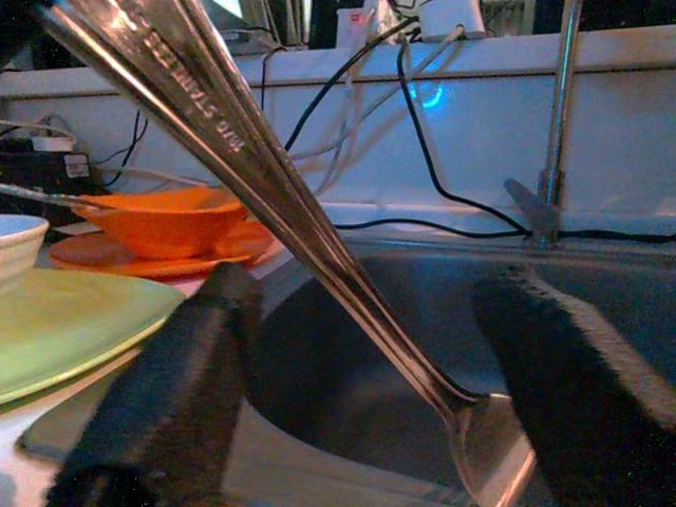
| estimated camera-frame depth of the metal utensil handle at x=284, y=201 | 0.085 m |
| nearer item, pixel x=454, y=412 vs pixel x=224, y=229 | pixel x=454, y=412 |
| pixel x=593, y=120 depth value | 0.466 m |
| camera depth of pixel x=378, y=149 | 0.557 m |
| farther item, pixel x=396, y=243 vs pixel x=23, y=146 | pixel x=23, y=146 |
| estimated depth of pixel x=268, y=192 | 0.082 m |
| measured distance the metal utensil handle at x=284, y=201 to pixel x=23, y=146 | 0.713 m |
